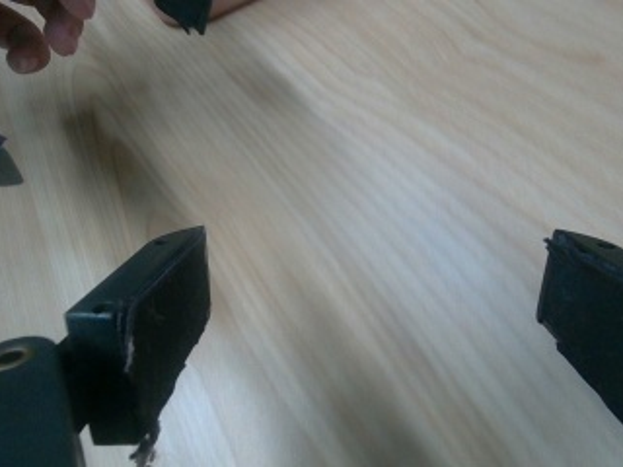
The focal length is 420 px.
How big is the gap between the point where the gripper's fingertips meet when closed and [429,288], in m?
0.053

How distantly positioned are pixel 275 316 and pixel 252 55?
166 millimetres

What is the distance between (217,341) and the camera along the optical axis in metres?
0.156

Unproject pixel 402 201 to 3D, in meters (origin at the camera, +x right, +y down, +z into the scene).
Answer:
(0.038, -0.014, 0.177)

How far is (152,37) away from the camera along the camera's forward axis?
0.277 m

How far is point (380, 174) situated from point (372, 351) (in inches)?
3.12

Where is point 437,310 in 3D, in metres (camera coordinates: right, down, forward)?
(0.045, 0.027, 0.148)

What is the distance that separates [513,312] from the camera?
0.470 ft

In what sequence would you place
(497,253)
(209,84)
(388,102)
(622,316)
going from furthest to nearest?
1. (209,84)
2. (388,102)
3. (497,253)
4. (622,316)

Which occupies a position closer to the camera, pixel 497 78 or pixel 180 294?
pixel 180 294

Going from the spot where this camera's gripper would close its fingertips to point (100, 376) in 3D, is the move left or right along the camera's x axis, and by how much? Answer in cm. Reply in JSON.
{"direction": "left", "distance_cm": 4.7}

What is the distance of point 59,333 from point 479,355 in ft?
0.513

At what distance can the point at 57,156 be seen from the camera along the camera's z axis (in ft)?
0.742

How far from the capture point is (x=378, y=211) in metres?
0.176

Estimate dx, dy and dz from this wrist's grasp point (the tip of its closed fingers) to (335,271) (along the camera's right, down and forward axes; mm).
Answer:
(-5, 8, 52)

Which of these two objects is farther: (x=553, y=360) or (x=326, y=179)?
(x=326, y=179)

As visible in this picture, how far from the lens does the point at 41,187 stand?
215mm

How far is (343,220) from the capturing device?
176 millimetres

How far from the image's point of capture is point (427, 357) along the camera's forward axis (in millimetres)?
140

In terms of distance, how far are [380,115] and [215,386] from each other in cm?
14.2

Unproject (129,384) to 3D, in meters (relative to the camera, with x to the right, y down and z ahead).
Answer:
(-0.028, 0.023, 0.066)

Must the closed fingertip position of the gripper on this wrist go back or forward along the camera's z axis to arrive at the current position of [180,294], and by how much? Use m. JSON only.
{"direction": "back", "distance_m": 0.030}

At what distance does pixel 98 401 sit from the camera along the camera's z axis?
0.067 m

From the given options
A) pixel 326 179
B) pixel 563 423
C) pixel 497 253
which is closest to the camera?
pixel 563 423

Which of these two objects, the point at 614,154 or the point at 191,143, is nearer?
the point at 614,154

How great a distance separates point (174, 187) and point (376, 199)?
9.5cm

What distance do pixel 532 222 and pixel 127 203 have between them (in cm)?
17.7
